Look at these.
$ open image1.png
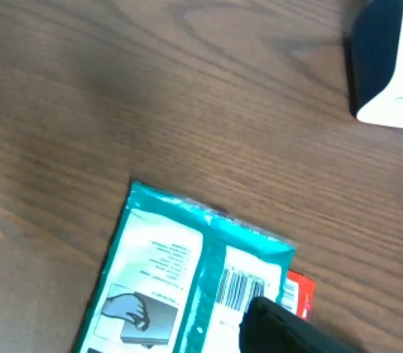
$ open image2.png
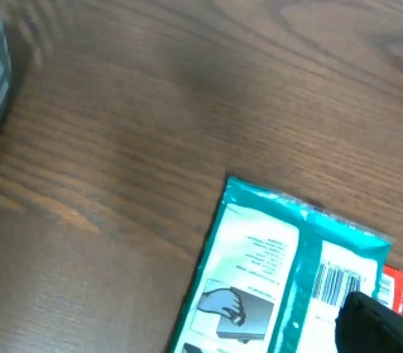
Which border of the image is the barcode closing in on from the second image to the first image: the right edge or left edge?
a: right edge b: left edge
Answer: b
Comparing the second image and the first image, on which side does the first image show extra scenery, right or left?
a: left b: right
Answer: b
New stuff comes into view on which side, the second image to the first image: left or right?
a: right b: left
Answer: a
